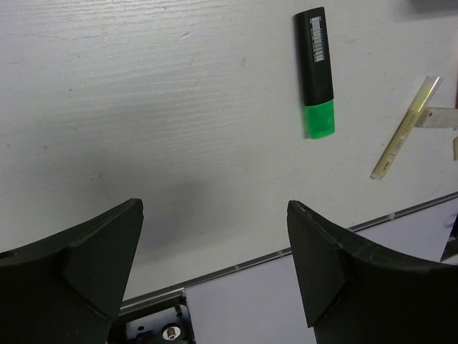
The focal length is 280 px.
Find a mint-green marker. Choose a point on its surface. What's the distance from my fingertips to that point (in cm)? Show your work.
Where the fingertips would meet: pixel (213, 206), depth ≈ 14.9 cm
Mint-green marker: pixel (313, 60), depth ≈ 22.7 cm
Forward = object depth - fingertip depth = 22.7 - 14.9 = 7.8 cm
Right of the fingertips ≈ 7.9 cm
Down from the fingertips ≈ -10.9 cm
Straight-line distance = √(forward² + right² + down²) = √(7.8² + 7.9² + (-10.9)²) = 15.6 cm
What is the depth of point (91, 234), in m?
0.095
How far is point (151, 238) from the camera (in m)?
0.257
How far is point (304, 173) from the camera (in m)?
0.286
